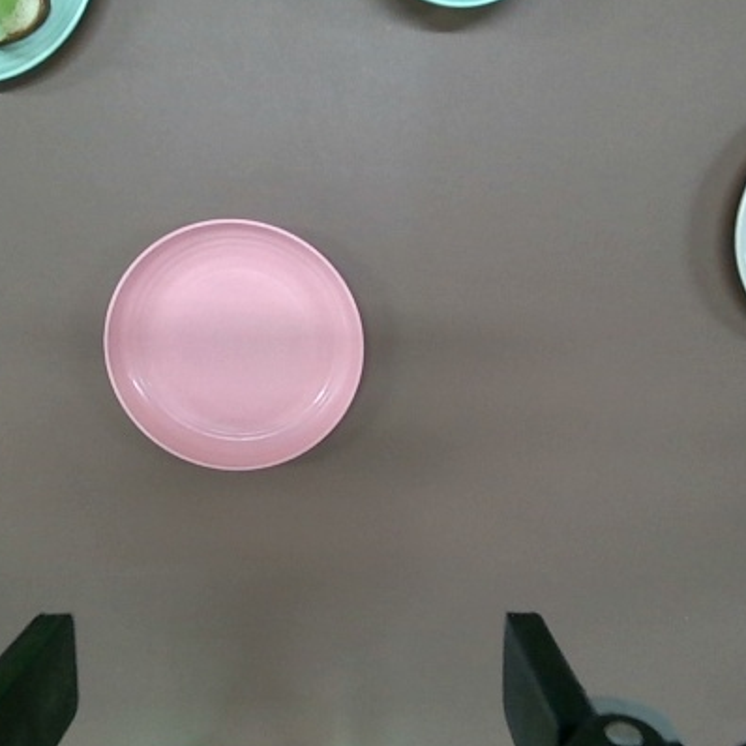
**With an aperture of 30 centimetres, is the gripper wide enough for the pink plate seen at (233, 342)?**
yes

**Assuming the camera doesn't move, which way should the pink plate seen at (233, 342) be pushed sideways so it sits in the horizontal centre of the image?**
right

